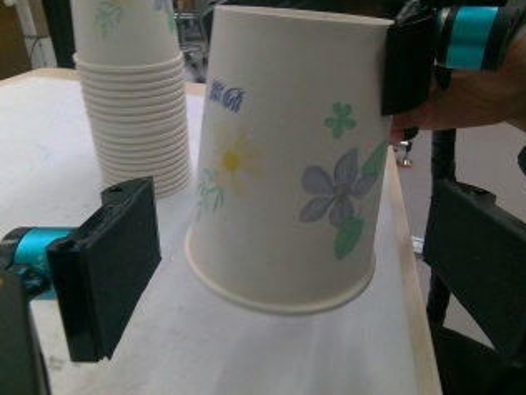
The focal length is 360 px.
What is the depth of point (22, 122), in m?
0.390
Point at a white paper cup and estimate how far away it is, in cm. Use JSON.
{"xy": [295, 134], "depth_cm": 9.2}
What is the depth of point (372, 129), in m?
0.096
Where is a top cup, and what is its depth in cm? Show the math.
Position in the image: (124, 24)
Edges: (75, 30), (175, 30)
Size in the image = 175 − 75 = 100 px
Real size ≈ 6.1 cm
Depth = focal length × real size ÷ size in the image = 360 × 6.1 ÷ 100 = 22.0 cm
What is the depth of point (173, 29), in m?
0.241
